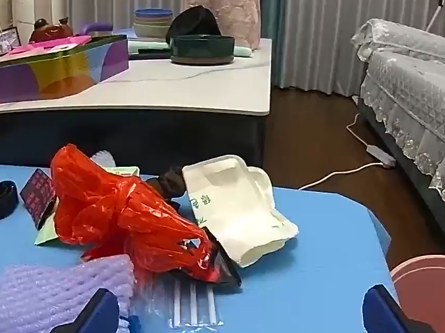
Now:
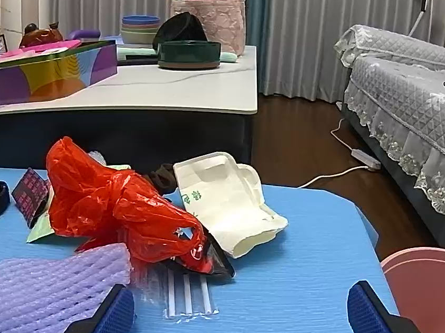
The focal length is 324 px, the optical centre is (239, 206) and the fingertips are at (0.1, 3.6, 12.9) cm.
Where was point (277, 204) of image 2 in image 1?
[288, 209]
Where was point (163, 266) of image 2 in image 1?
[169, 276]
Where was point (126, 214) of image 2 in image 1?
[131, 224]
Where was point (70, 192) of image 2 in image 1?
[74, 200]
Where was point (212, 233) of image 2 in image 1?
[220, 240]
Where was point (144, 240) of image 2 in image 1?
[149, 250]
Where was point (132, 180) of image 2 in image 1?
[137, 189]
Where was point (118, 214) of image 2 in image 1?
[123, 223]
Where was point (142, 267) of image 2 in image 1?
[147, 276]
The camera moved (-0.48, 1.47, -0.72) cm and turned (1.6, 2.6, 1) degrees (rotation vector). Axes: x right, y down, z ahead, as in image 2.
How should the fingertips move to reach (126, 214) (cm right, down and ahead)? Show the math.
In image 1: (131, 224)
Lens distortion: small
With the camera's turn undone = (131, 224) rotated by (-1.6, -2.6, -1) degrees = (115, 236)
Shift in y = 236 - 214 = 22 px
Pixels from centre = 236 - 206 = 30 px
Depth = (focal length * move down - pixels from centre * move ahead) / shift = (324 * 1.47 - 30 * (-0.72)) / 22 = (476.28 - (-21.6)) / 22 = 497.88 / 22 = 22.6 cm
Right of the camera ~ -8.2 cm
Down from the camera ~ 0.6 cm
From the fingertips = (right, down, depth) - fingertips = (-8.2, 0.6, 22.6) - (0.1, 3.6, 12.9) = (-8.3, -3.0, 9.7) cm
Between the fingers? no
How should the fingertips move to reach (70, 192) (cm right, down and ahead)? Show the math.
In image 1: (74, 200)
Lens distortion: too large to triangulate
Depth ~ 23.0 cm
Right of the camera ~ -13.4 cm
Down from the camera ~ -1.1 cm
From the fingertips = (right, down, depth) - fingertips = (-13.4, -1.1, 23.0) - (0.1, 3.6, 12.9) = (-13.5, -4.7, 10.1) cm
Between the fingers? no
